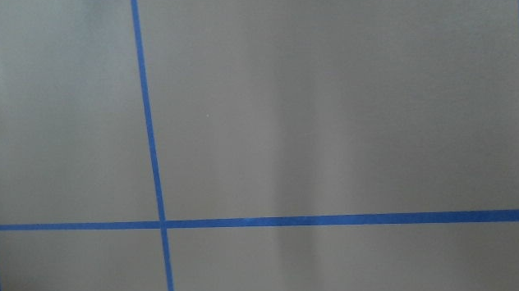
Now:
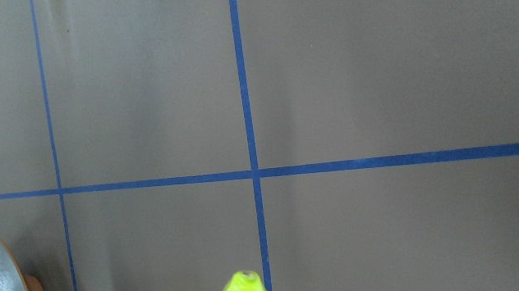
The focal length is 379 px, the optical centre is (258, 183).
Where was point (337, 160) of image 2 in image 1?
[230, 217]
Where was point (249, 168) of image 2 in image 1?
[157, 219]
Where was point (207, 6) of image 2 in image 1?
[120, 69]
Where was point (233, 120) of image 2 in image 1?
[144, 174]
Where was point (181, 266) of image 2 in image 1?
out of view
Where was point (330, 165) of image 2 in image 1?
[224, 221]
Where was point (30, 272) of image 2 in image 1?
out of view
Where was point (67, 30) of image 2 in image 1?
out of view
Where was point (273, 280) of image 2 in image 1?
out of view
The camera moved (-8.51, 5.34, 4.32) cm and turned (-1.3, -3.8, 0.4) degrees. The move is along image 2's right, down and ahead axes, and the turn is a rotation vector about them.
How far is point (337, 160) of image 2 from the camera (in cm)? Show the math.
Match in image 1: (230, 217)
Lens distortion: small
Corrected for the turn = (230, 217) rotated by (1.3, 3.8, -0.4) degrees = (255, 208)
Disparity in x = 255 − 337 = -82 px
Pixels from centre = 255 − 258 = -3 px
Depth = (focal length × move right − pixels from centre × move ahead) ÷ disparity = (379 × (-8.51) − (-3) × 4.32) ÷ (-82) = (-3225.29 − (-12.96)) ÷ (-82) = -3212.33 ÷ (-82) = 39.2 cm
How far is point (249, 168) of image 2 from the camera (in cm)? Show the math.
Match in image 1: (157, 219)
Lens distortion: small
Corrected for the turn = (157, 219) rotated by (1.3, 3.8, -0.4) degrees = (184, 210)
Disparity in x = 184 − 249 = -65 px
Pixels from centre = 184 − 258 = -74 px
Depth = (focal length × move right − pixels from centre × move ahead) ÷ disparity = (379 × (-8.51) − (-74) × 4.32) ÷ (-65) = (-3225.29 − (-319.68)) ÷ (-65) = -2905.61 ÷ (-65) = 44.7 cm
